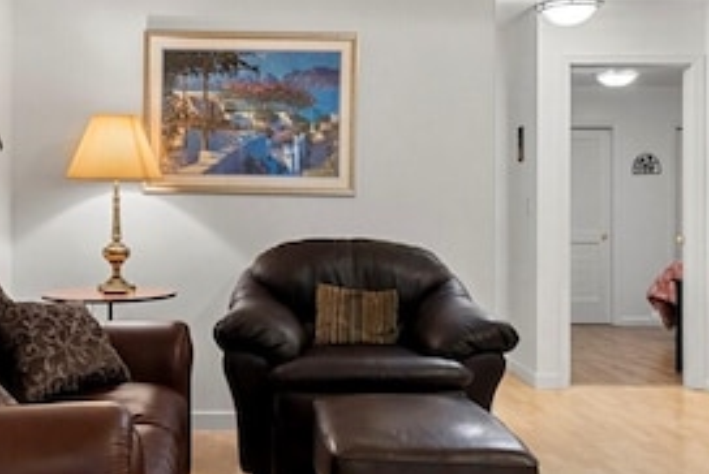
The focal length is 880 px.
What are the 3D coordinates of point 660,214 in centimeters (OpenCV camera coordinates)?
(292, -23, 893)

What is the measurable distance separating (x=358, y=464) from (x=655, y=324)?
23.0 feet

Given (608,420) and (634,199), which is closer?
(608,420)

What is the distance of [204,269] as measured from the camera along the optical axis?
4365 millimetres

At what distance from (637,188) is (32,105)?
638 cm

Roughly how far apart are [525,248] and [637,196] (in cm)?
363

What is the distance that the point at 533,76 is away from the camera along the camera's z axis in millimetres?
5523

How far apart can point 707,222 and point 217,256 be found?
3.04 metres

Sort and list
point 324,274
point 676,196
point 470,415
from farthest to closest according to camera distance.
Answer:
point 676,196 → point 324,274 → point 470,415

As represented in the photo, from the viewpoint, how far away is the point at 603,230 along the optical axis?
8.94 metres

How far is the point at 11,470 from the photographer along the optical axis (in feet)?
4.99

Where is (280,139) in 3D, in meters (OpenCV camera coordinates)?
(-0.38, -0.49, 4.37)

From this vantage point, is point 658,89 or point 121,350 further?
point 658,89

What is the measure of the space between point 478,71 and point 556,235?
144 cm

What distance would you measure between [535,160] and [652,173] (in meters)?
3.82

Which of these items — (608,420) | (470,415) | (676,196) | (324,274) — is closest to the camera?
(470,415)

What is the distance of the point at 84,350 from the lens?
2740 millimetres

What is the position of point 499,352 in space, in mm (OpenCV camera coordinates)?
(535, 435, 3462)

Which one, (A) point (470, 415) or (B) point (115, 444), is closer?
(B) point (115, 444)

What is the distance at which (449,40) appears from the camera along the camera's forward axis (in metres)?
4.49

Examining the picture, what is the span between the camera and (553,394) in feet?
17.8

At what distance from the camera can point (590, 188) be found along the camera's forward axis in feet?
29.3

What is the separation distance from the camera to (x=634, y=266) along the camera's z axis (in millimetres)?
8885
